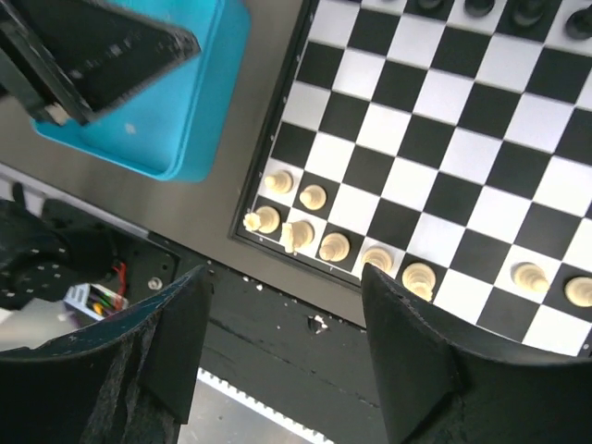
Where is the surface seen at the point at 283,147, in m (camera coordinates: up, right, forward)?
(0.070, -0.011, 0.327)

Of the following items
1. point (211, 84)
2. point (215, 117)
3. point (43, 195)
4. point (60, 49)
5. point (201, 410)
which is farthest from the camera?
point (43, 195)

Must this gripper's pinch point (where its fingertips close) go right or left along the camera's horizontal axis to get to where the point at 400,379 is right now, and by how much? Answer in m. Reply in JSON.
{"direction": "right", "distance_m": 0.032}

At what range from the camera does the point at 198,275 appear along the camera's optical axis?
0.130 meters

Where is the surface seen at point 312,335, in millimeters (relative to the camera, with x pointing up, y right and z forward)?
(-106, 16, 350)

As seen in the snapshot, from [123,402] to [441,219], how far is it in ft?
0.883

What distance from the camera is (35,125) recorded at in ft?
1.239

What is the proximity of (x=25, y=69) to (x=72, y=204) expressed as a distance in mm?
293

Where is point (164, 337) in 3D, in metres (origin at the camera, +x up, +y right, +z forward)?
(-0.029, -0.034, 0.093)

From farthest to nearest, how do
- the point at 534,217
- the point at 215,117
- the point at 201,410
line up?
the point at 201,410 → the point at 215,117 → the point at 534,217

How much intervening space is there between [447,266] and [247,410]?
0.249 m

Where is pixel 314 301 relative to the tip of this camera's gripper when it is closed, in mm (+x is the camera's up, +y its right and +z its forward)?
(-53, 22, 200)

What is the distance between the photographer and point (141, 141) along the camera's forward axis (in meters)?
0.393

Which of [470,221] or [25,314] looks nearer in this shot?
[470,221]

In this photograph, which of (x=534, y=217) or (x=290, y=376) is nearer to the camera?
(x=534, y=217)

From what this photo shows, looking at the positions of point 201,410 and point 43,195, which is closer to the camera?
point 201,410

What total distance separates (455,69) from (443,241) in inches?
5.31

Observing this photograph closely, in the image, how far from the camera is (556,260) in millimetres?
268

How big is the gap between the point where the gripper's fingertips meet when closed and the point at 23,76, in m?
0.163

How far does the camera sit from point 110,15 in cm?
18.9

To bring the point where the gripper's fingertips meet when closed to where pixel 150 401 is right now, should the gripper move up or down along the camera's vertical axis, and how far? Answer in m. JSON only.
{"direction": "down", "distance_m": 0.022}

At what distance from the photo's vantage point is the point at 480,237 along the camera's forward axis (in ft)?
0.926

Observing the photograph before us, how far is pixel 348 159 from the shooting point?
31.0cm

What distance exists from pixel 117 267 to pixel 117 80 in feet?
0.851

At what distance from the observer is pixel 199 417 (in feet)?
1.291

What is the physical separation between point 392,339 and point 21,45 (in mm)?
202

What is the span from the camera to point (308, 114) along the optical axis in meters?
0.318
